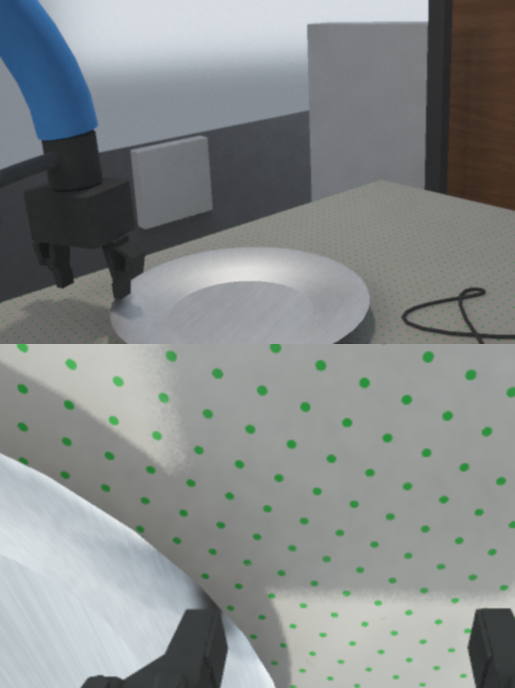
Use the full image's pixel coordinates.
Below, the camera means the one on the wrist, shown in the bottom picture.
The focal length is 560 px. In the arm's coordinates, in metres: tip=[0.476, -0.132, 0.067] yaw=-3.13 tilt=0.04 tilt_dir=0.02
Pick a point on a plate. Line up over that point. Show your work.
Plate: pixel (14, 636)
Where the gripper would land: (349, 574)
Gap right in the picture: about -0.104 m
Gap up in the picture: about -0.026 m
Picture right, in the arm's axes = (cos(yaw), sin(yaw)) = (cos(-3.13), sin(-3.13)) = (-1.000, -0.012)
Picture up, in the arm's axes = (-sin(yaw), cos(yaw)) = (0.012, -1.000)
Move = gap right * picture right + gap up * picture up = -0.104 * (-1.000, -0.012) + (-0.026) * (0.012, -1.000) = (0.104, 0.027) m
New position = tip + move = (0.476, -0.132) + (0.104, 0.027) = (0.580, -0.105) m
Distance to move = sqrt(0.104^2 + 0.027^2) = 0.107 m
Lined up before moving (within 0.02 m)? 0.107 >= 0.02, so no
